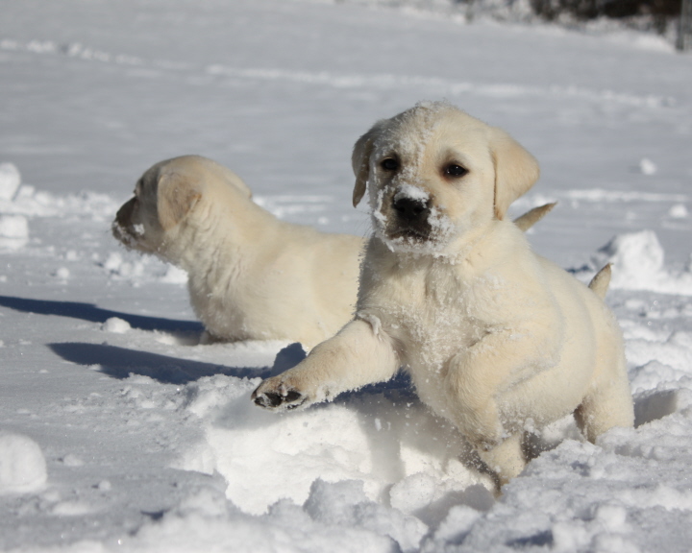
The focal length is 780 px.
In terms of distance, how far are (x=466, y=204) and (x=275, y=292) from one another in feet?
5.87

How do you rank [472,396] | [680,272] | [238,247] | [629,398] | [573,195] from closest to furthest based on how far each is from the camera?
1. [472,396]
2. [629,398]
3. [238,247]
4. [680,272]
5. [573,195]

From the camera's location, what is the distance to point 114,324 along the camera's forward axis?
4129mm

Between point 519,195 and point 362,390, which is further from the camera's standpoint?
point 362,390

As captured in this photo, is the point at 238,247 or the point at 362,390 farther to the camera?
the point at 238,247

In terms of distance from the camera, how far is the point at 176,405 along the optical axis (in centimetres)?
274

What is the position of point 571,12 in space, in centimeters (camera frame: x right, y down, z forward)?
(974, -1140, 3384)

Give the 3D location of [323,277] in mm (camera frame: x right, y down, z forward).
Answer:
(-125, 8, 4352)

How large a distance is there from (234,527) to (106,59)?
15.1 m

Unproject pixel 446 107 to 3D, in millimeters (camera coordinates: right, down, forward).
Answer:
(360, -609, 2811)

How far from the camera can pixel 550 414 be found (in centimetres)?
290

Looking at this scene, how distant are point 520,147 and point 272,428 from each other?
133 centimetres

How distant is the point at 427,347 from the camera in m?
2.71

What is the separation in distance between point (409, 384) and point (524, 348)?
3.24 feet

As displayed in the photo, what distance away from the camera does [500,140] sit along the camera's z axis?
107 inches

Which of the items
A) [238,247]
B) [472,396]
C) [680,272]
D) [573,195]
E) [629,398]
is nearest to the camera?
[472,396]

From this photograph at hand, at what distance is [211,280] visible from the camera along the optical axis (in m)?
4.27

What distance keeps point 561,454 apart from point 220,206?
8.03 feet

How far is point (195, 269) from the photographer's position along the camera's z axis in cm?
435

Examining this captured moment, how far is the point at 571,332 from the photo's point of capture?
2873mm

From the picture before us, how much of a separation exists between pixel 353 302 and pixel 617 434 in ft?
6.13

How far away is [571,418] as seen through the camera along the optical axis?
11.0 ft

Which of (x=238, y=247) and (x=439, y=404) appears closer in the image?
(x=439, y=404)
